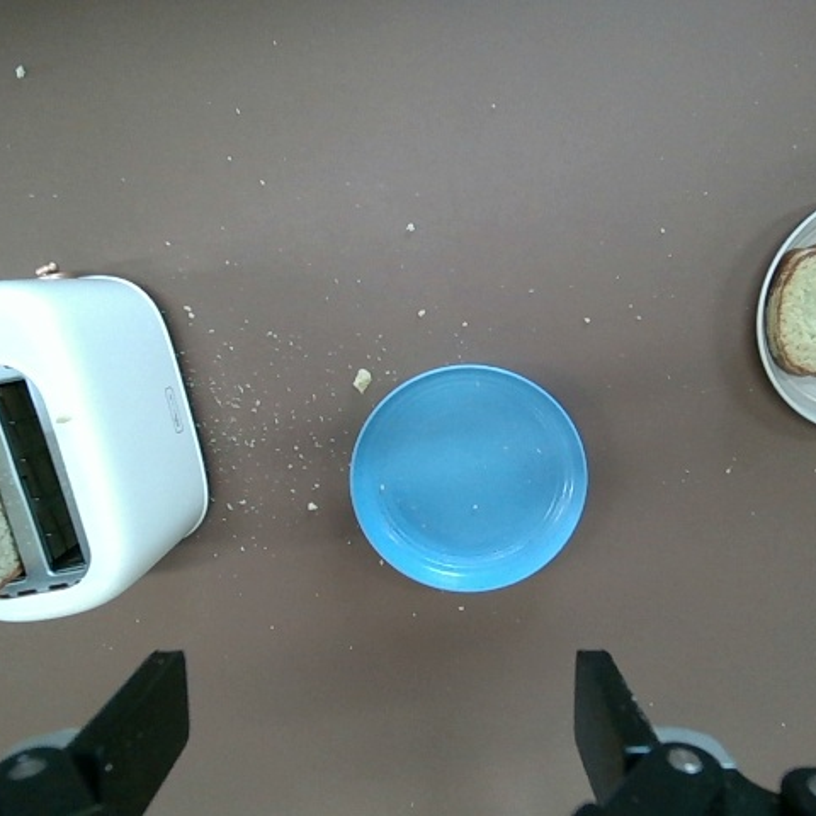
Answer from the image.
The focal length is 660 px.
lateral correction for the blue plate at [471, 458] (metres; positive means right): +0.049
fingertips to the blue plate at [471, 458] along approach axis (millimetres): 398
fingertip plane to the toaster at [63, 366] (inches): 9.6
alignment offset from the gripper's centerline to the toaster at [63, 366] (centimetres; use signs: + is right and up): [-21.2, +7.1]
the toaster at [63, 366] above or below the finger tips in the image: above
